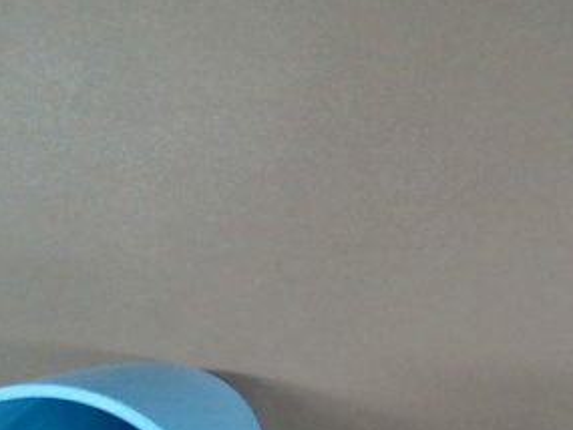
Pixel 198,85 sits 269 millimeters from the camera.
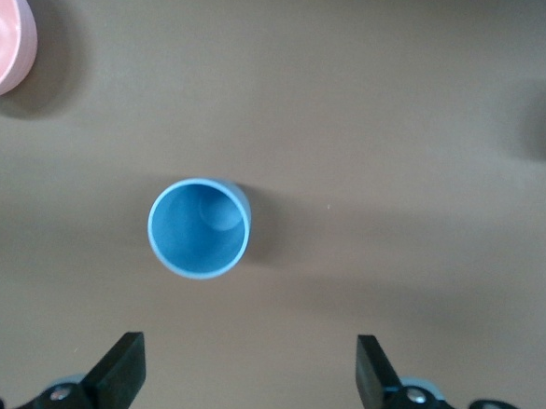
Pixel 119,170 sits 383 millimeters from the camera.
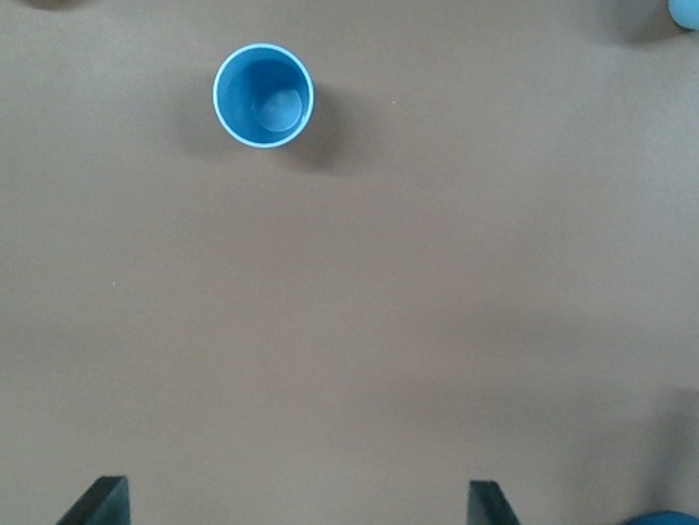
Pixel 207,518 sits 650 millimeters from the camera.
